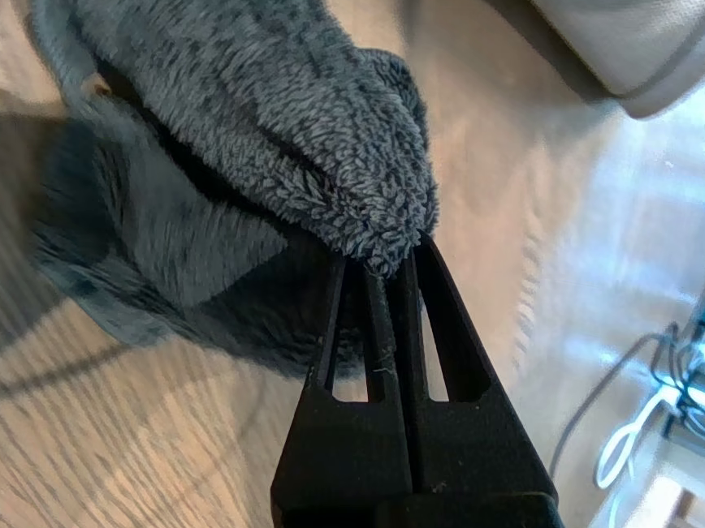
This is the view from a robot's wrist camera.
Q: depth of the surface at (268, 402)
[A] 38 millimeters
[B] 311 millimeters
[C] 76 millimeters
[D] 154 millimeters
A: [B]
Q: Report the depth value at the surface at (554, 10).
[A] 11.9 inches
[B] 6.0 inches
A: [A]
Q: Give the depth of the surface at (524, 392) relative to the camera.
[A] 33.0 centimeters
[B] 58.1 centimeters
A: [B]
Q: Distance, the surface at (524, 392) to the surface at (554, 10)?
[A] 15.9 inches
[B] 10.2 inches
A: [A]
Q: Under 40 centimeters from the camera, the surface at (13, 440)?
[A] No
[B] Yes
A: [B]
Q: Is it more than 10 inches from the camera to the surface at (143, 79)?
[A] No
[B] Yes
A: [A]
